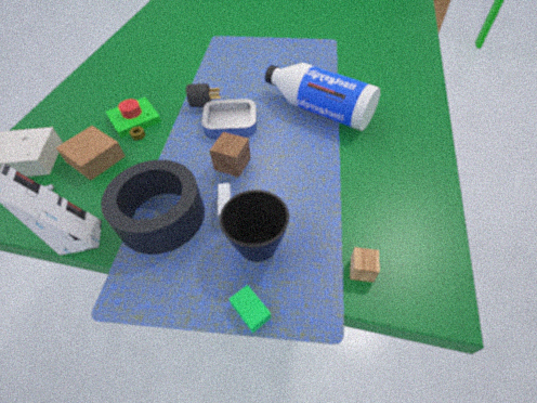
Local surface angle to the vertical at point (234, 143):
90°
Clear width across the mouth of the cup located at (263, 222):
6.8 cm
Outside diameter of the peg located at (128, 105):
3.1 cm
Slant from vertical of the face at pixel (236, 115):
90°
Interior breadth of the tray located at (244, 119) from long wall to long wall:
5.5 cm
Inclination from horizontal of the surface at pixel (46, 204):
69°
